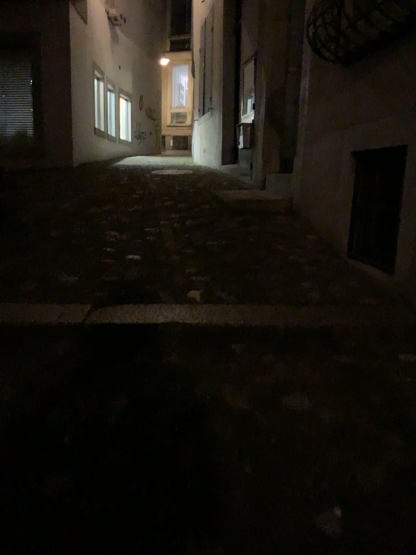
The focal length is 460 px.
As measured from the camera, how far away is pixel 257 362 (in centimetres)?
205

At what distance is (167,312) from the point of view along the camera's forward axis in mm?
2264

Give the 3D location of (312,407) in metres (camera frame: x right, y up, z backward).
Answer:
(0.41, -0.53, -1.78)

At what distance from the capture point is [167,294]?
252 centimetres

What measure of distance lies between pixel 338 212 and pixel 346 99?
790 millimetres

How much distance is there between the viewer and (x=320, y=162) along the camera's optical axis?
371 cm

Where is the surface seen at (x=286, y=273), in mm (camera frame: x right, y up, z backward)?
(505, -11, -2938)

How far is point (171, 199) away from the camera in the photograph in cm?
485

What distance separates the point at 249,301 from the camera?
8.17 feet

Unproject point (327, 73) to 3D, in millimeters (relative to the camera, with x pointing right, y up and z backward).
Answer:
(929, 1530, -3551)

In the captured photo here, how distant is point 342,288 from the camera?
2.74 meters

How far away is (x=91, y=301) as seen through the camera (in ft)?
7.84

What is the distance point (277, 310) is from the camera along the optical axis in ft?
7.76

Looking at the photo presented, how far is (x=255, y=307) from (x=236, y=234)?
1.44 meters

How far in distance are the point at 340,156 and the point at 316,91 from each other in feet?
2.48
